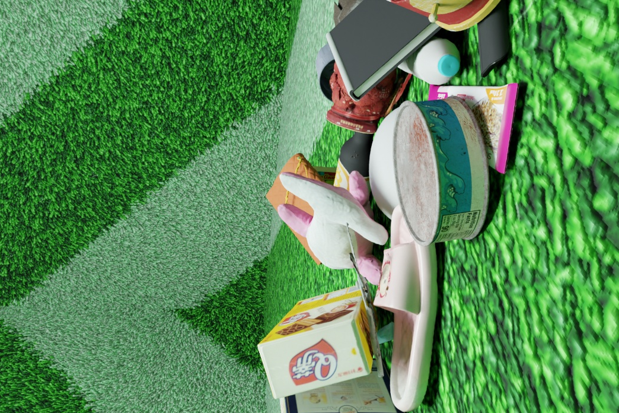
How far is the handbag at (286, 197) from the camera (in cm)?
96.0
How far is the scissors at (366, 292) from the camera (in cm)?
61.1
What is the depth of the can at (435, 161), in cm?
48.9
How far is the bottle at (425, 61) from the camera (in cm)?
56.0
